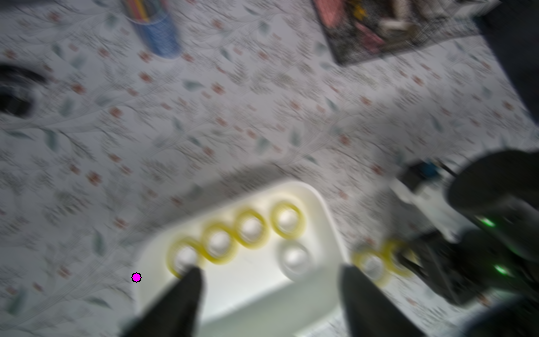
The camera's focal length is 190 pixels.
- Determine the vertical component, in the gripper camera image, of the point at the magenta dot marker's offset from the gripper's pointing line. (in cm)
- To line the gripper up with the point at the magenta dot marker in its own frame, it must move 11 cm down.
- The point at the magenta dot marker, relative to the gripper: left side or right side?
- To grasp the point at the magenta dot marker, the jaws have to slide left.
